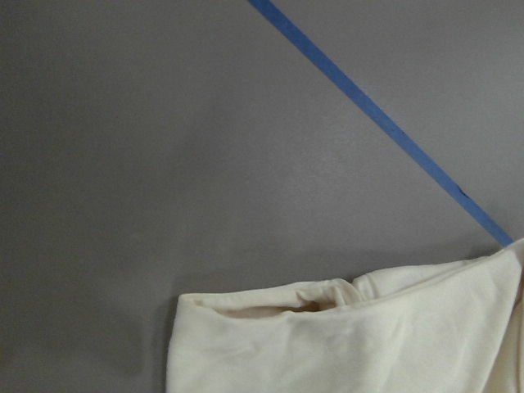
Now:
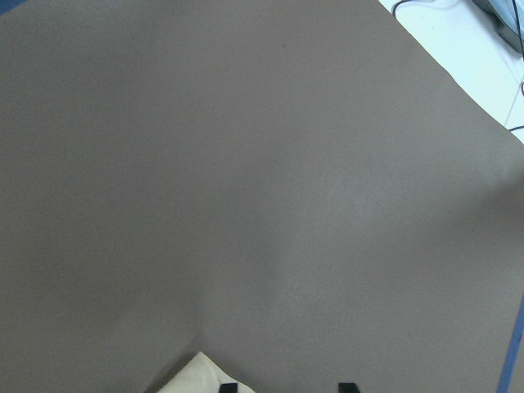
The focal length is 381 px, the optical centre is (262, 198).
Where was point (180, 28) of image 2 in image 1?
out of view
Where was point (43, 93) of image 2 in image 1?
out of view
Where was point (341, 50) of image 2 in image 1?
out of view
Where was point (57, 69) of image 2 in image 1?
out of view
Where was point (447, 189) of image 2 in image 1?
out of view
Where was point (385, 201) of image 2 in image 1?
out of view
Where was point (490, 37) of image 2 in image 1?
out of view
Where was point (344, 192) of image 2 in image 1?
out of view
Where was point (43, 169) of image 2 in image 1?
out of view
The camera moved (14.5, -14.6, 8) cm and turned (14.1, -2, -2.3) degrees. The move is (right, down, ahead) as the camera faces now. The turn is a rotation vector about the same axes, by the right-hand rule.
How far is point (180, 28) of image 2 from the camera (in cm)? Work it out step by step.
Same point in image 1: out of view, so can't triangulate
Estimated depth ~ 24.1 cm
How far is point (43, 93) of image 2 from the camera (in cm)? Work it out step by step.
Same point in image 1: out of view, so can't triangulate
Estimated depth ~ 19.7 cm
